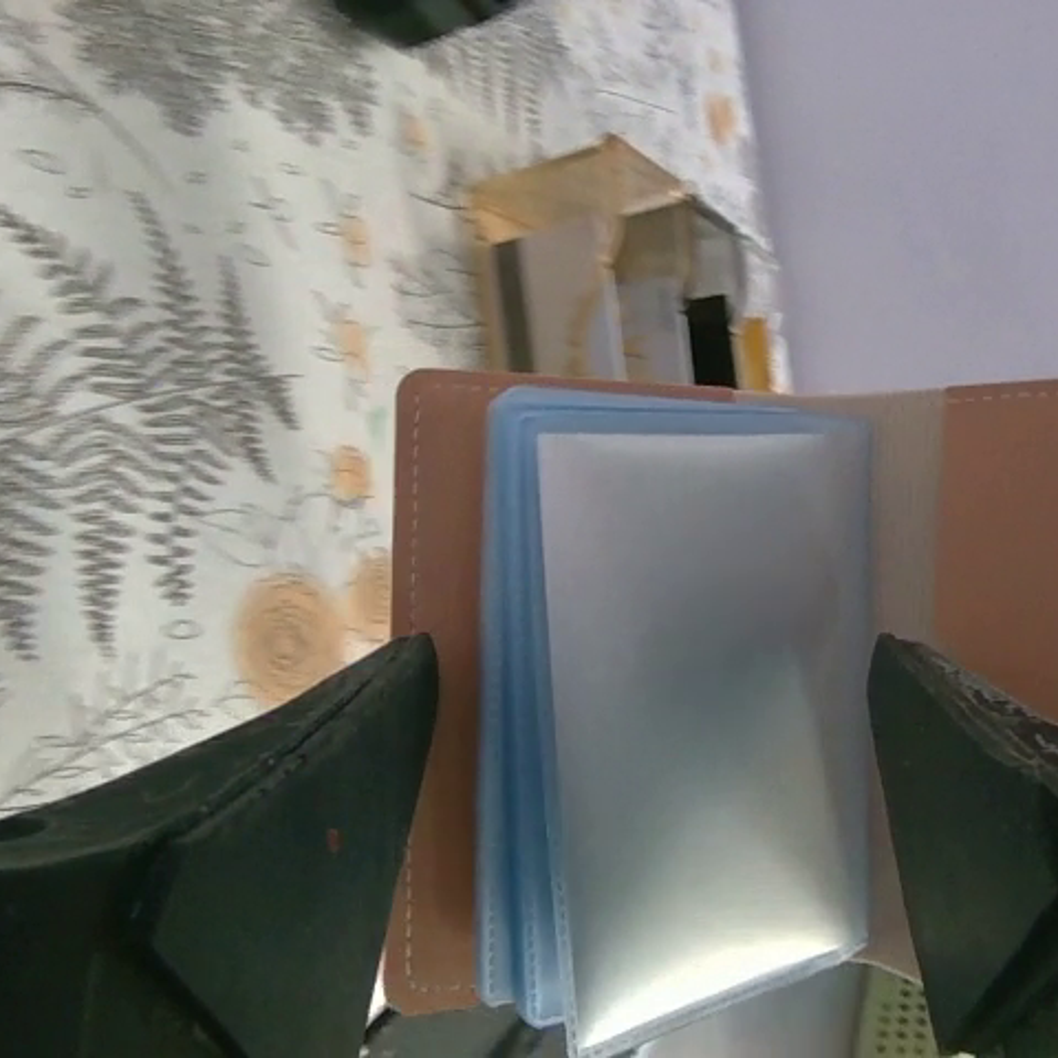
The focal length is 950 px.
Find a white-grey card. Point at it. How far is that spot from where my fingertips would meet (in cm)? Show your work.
Where the fingertips would meet: at (656, 658), depth ≈ 14.9 cm
White-grey card: at (702, 527), depth ≈ 14.9 cm
Ahead = object depth - fingertip depth = 14.9 - 14.9 = 0.0 cm
Right of the fingertips ≈ 0.7 cm
Down from the fingertips ≈ -2.0 cm
Straight-line distance = √(ahead² + right² + down²) = √(0.0² + 0.7² + (-2.0)²) = 2.1 cm
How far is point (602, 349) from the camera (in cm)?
34.9
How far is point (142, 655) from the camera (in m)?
0.217
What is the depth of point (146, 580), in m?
0.221
